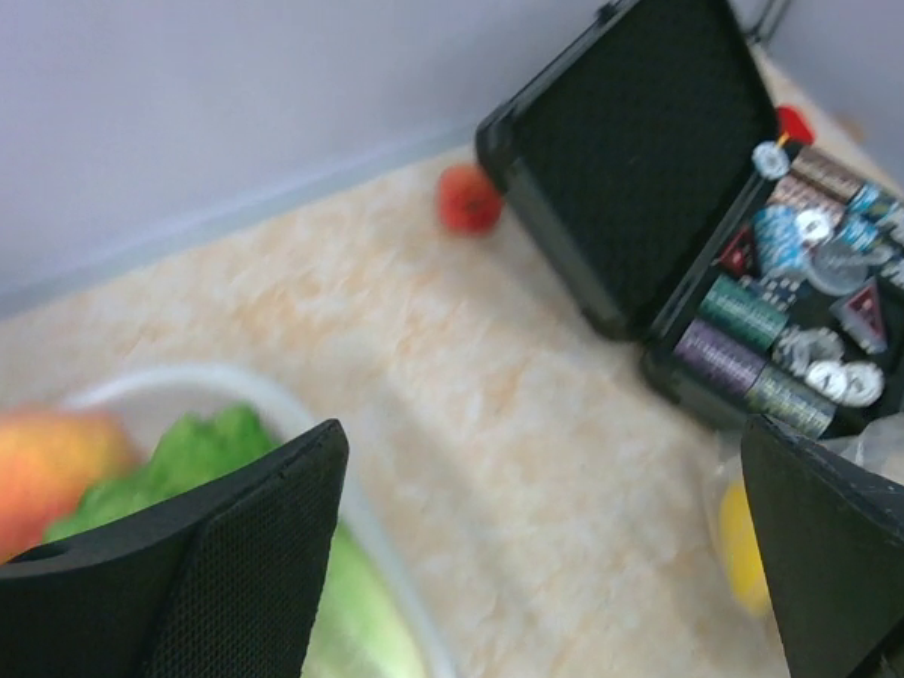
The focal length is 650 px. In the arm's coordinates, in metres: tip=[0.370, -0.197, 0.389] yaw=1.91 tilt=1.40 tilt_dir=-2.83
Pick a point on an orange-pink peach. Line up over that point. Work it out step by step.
Orange-pink peach: pixel (27, 464)
Going straight down, the gripper lands at: (469, 634)
Gap right in the picture ~ -0.217 m
Gap up in the picture ~ 0.046 m
Picture right, in the arm's axes = (cos(yaw), sin(yaw)) = (cos(1.91), sin(1.91)) = (-0.333, 0.943)
Picture up, in the arm's axes = (-sin(yaw), cos(yaw)) = (-0.943, -0.333)
Move = gap right * picture right + gap up * picture up = -0.217 * (-0.333, 0.943) + 0.046 * (-0.943, -0.333) = (0.029, -0.220) m
Target = tip + move = (0.370, -0.197) + (0.029, -0.220) = (0.399, -0.417) m
Distance to move = sqrt(0.029**2 + (-0.220)**2) = 0.222 m
Lined up already (within 0.02 m)? 0.222 >= 0.02, so no
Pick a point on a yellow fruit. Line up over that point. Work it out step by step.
Yellow fruit: pixel (738, 550)
Going straight down, the gripper lands at: (469, 634)
Gap right in the picture ~ 0.182 m
Gap up in the picture ~ 0.051 m
Picture right, in the arm's axes = (cos(yaw), sin(yaw)) = (cos(1.91), sin(1.91)) = (-0.333, 0.943)
Picture up, in the arm's axes = (-sin(yaw), cos(yaw)) = (-0.943, -0.333)
Move = gap right * picture right + gap up * picture up = 0.182 * (-0.333, 0.943) + 0.051 * (-0.943, -0.333) = (-0.109, 0.155) m
Target = tip + move = (0.370, -0.197) + (-0.109, 0.155) = (0.261, -0.042) m
Distance to move = sqrt((-0.109)**2 + 0.155**2) = 0.189 m
Lined up already (within 0.02 m)? 0.189 >= 0.02, so no
